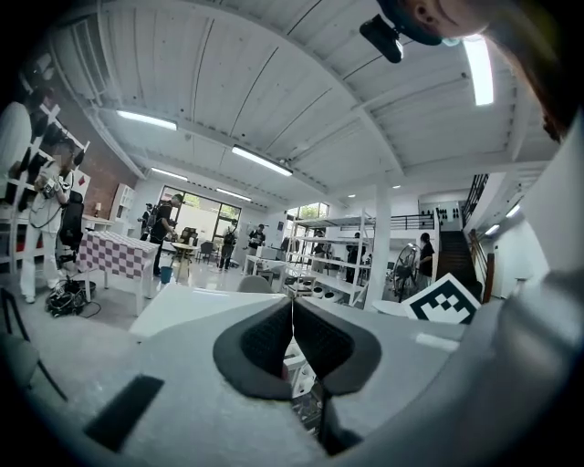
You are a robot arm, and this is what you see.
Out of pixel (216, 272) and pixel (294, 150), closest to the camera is pixel (294, 150).
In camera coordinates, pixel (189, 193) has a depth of 4.10 metres.
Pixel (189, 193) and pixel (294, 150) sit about 4.16 metres from each other.
